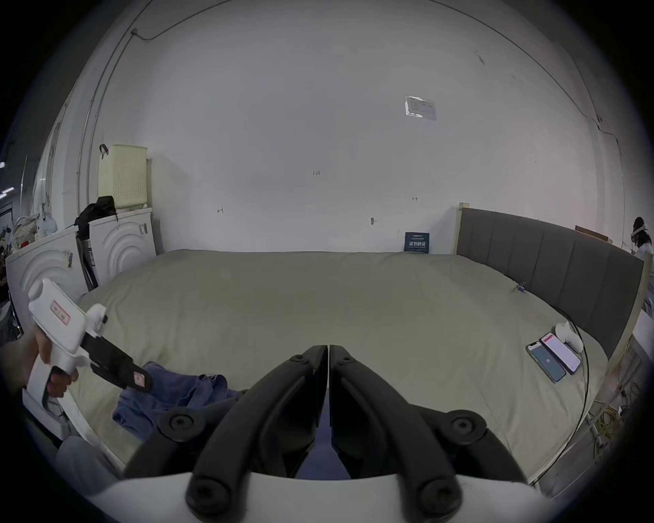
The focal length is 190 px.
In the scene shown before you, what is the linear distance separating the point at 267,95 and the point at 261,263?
1051 millimetres

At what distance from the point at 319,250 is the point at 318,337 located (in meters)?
0.814

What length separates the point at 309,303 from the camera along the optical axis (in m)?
0.544

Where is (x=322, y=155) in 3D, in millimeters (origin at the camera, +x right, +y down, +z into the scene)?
(-28, -614, 1013)

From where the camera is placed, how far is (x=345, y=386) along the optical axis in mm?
70

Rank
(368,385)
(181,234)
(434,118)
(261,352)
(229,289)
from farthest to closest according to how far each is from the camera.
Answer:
(181,234), (434,118), (229,289), (261,352), (368,385)

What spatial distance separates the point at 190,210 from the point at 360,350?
1.373 meters

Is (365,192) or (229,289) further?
(365,192)

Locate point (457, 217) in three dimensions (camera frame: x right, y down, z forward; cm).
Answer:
(84.8, -29.0, 105.2)

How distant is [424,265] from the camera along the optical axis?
85.0 centimetres

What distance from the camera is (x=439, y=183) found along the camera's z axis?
1.036 metres

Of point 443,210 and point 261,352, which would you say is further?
point 443,210

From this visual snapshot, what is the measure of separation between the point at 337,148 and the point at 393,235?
2.035 ft

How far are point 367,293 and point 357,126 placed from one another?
3.159ft

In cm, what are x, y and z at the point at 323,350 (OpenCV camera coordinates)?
(-0.2, 5.1, 10.5)

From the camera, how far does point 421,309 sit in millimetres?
496

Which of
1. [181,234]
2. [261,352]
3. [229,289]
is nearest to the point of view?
[261,352]

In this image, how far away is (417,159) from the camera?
1.000 m

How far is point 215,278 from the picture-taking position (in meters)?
0.692

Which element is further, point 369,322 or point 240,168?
point 240,168

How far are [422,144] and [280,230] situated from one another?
3.425ft

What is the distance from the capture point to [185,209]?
110.3 cm

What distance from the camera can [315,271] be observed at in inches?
31.37
